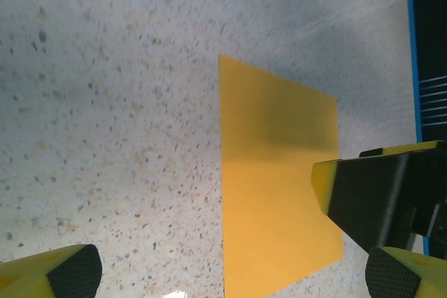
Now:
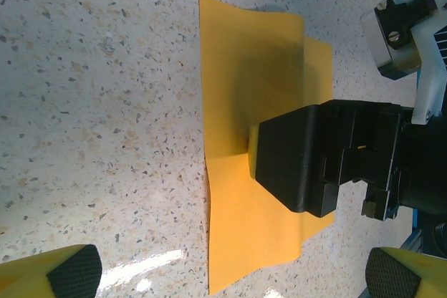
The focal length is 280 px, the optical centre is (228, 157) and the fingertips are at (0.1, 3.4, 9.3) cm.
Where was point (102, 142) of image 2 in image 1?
[149, 165]
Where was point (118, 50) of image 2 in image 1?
[165, 95]
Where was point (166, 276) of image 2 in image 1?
[191, 286]
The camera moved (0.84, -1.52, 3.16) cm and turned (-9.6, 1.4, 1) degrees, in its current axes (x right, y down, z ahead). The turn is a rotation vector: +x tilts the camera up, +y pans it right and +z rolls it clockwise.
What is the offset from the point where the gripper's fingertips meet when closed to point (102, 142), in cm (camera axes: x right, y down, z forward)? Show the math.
In image 1: (149, 165)
Lens distortion: small
Without the rotation = (149, 165) rotated by (9.6, -1.4, -1) degrees = (141, 119)
Parallax in x = 141 - 102 = 39 px
Pixels from centre = 141 - 228 = -87 px
Depth = (focal length * move right - pixels from centre * move ahead) / parallax = (280 * 0.84 - (-87) * 3.16) / 39 = (235.2 - (-274.92)) / 39 = 510.12 / 39 = 13.1 cm
Right of the camera = (x - centre x) * depth / focal length = (102 - 228) * 13.1 / 280 = -5.9 cm
Down from the camera = (y - centre y) * depth / focal length = (142 - 157) * 13.1 / 280 = -0.7 cm
Offset = (right, down, depth) - fingertips = (-5.9, -0.7, 13.1) - (0.1, 3.4, 9.3) = (-6.0, -4.1, 3.8) cm
Would the fingertips close on that exact spot? no
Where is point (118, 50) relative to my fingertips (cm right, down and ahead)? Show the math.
In image 1: (165, 95)
Lens distortion: small
Without the rotation = (165, 95) rotated by (9.6, -1.4, -1) degrees = (153, 44)
Parallax in x = 153 - 118 = 35 px
Pixels from centre = 153 - 228 = -75 px
Depth = (focal length * move right - pixels from centre * move ahead) / parallax = (280 * 0.84 - (-75) * 3.16) / 35 = (235.2 - (-237)) / 35 = 472.2 / 35 = 13.5 cm
Right of the camera = (x - centre x) * depth / focal length = (118 - 228) * 13.5 / 280 = -5.3 cm
Down from the camera = (y - centre y) * depth / focal length = (50 - 157) * 13.5 / 280 = -5.2 cm
Offset = (right, down, depth) - fingertips = (-5.3, -5.2, 13.5) - (0.1, 3.4, 9.3) = (-5.4, -8.6, 4.2) cm
Would the fingertips close on that exact spot? no
